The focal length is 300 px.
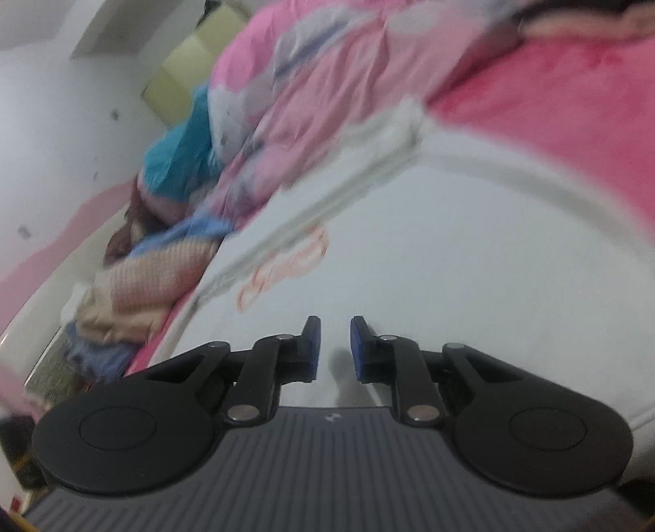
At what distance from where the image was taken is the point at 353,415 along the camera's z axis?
60 mm

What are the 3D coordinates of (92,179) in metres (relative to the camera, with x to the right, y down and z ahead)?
(-1.231, -0.408, 1.167)

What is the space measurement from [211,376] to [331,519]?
0.164ft

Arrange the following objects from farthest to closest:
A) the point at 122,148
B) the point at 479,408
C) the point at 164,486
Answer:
the point at 122,148 → the point at 479,408 → the point at 164,486

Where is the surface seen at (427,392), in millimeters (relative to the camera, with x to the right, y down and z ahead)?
(22, 32, 66)

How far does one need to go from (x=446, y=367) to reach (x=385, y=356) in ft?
0.07

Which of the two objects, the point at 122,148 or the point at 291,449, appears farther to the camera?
the point at 122,148

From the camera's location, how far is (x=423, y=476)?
1.60 inches

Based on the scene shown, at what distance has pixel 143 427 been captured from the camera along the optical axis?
0.151ft

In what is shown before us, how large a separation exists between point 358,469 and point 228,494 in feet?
0.07

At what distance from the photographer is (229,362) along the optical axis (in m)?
0.08

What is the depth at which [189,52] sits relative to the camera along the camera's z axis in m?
1.97

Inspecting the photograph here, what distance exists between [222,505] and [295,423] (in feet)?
0.08

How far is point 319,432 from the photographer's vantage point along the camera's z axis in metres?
0.05

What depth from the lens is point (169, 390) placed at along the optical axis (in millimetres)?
59

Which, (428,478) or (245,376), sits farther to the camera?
(245,376)

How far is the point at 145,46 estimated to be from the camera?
1.76 metres

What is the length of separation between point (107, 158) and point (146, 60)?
1216 mm

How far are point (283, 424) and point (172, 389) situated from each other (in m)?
0.03

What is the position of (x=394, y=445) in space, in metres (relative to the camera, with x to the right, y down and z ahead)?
(0.011, 0.035, 0.049)

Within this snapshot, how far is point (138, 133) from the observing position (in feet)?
4.98

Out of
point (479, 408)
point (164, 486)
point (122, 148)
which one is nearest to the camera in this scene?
point (164, 486)

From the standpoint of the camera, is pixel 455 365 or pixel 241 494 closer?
pixel 241 494
